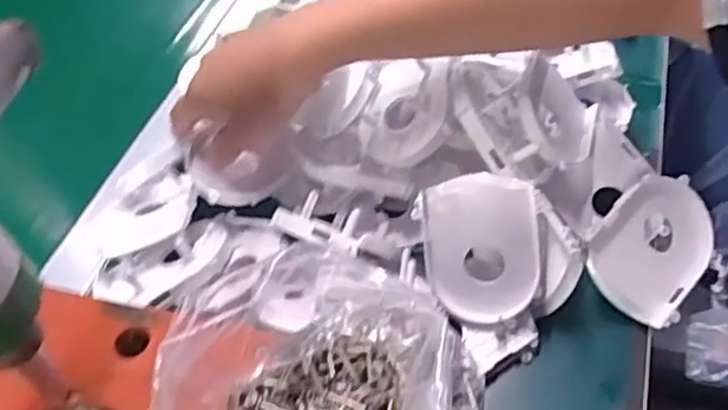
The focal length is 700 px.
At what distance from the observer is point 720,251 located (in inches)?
34.03

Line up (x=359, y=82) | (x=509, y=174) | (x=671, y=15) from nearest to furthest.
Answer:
(x=671, y=15), (x=509, y=174), (x=359, y=82)

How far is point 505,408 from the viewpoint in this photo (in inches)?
15.62

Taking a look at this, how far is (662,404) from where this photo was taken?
0.533 metres

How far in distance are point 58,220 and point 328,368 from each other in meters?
0.798

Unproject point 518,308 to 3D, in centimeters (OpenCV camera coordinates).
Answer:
(9.0, 5.8, 40.1)

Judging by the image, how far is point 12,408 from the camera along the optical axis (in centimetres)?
35.6

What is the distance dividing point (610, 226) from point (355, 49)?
0.594ft

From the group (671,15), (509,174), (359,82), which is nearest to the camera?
(671,15)

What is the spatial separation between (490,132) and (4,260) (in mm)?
253

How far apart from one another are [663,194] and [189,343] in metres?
0.287

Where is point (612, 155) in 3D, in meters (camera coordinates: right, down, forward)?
(0.160, -0.032, 0.432)

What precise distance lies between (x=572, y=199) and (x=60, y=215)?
78.8 cm

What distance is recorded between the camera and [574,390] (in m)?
0.397

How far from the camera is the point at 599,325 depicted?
0.416 meters

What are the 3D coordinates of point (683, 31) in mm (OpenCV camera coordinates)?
(178, -96, 363)

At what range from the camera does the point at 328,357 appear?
0.323 m

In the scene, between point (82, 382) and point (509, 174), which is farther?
point (509, 174)

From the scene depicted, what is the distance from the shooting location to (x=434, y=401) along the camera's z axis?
0.270 metres

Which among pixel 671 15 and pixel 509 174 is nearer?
pixel 671 15

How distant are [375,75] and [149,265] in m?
0.184

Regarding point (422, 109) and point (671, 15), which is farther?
point (422, 109)

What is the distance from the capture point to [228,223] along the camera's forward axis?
46.8 cm
